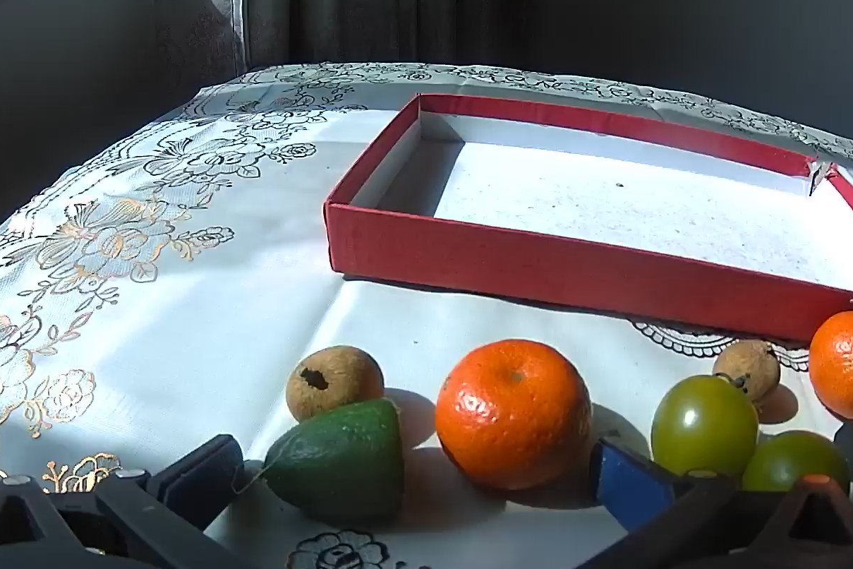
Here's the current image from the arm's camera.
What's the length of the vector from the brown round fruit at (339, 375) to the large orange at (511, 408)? Around 5.1 centimeters.
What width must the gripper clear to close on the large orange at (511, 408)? Around 4.2 centimeters.
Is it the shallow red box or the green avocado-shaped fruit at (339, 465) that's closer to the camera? The green avocado-shaped fruit.
